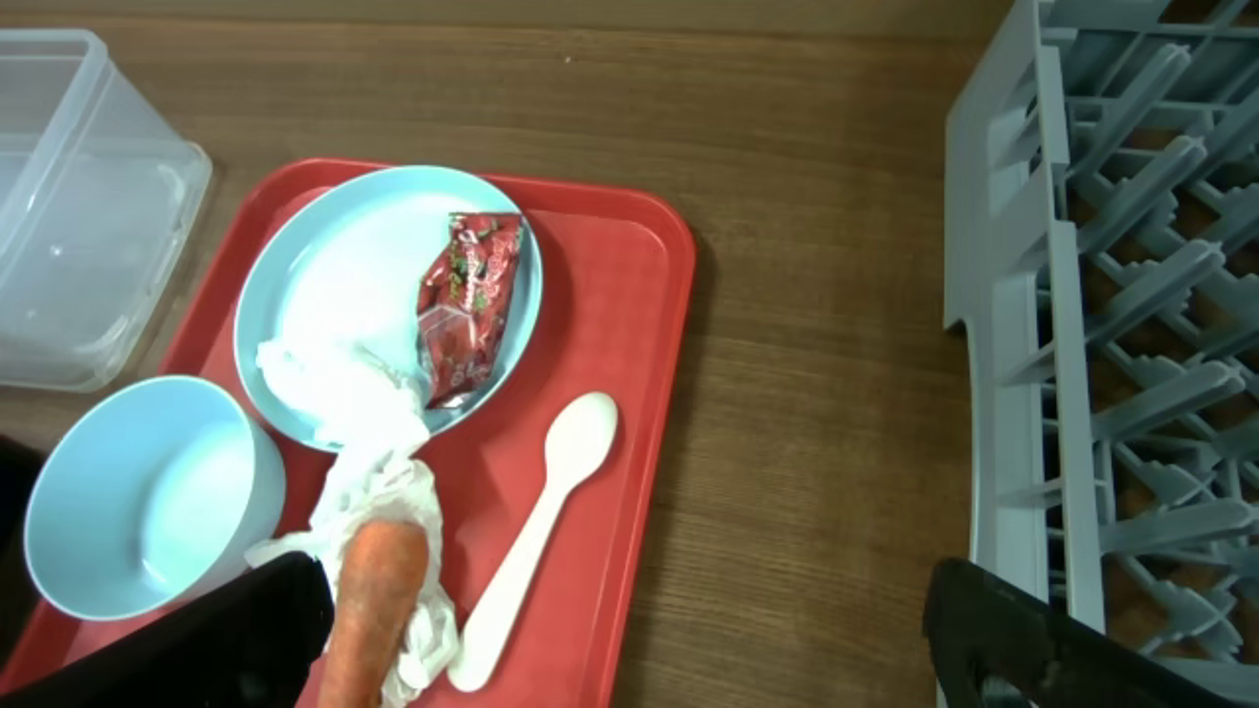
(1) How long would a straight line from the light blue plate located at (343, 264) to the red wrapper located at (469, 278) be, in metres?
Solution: approximately 0.096 m
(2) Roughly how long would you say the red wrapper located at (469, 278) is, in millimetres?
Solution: approximately 116 mm
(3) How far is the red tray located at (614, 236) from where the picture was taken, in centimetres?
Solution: approximately 38.5 cm
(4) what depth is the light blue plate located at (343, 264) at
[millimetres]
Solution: approximately 399 mm
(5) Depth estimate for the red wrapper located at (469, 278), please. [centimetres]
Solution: approximately 36.3 cm
